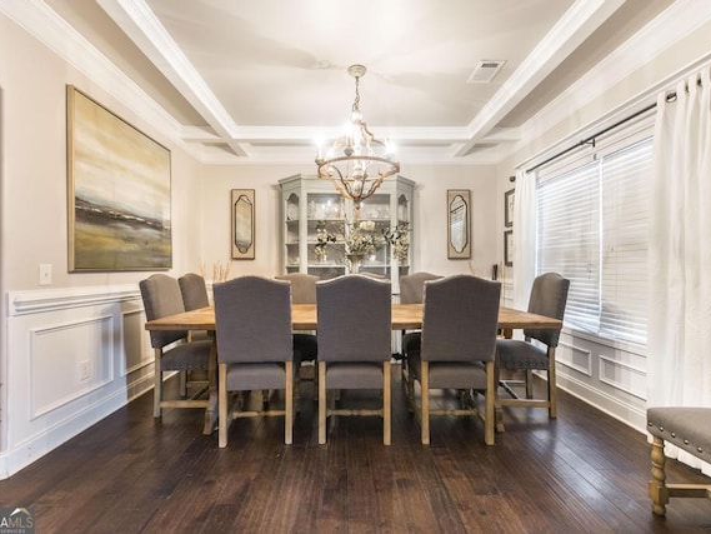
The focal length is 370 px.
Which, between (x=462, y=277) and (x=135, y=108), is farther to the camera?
(x=135, y=108)

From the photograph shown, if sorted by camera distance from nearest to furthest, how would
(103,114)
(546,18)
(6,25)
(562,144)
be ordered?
(6,25), (546,18), (103,114), (562,144)

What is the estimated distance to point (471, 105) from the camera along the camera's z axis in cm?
347

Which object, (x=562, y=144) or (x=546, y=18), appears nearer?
(x=546, y=18)

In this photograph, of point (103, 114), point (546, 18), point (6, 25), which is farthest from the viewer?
point (103, 114)

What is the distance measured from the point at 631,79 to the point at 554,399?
2.25 m

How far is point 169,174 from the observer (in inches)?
145

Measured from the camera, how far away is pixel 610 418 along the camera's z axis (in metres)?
2.63

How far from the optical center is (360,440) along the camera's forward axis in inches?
90.3

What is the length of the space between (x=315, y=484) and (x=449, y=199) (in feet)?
12.3

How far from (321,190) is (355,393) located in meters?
2.38

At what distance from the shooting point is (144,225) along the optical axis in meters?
3.21

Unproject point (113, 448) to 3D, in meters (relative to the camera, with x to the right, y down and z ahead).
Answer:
(-1.44, 1.08, 2.20)

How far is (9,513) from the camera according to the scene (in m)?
1.61

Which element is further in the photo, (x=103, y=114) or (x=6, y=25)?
(x=103, y=114)

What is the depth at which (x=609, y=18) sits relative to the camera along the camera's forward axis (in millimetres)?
2170

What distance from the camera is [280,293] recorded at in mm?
2185

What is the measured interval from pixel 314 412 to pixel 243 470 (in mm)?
857

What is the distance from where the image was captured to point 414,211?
473cm

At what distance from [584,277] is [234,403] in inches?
116

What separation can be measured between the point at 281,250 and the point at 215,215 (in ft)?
3.12

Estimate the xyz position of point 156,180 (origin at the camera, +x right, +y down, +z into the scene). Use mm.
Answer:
(-1831, -795, 3420)

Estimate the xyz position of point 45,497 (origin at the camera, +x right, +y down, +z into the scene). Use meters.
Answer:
(-1.45, 1.07, 1.73)
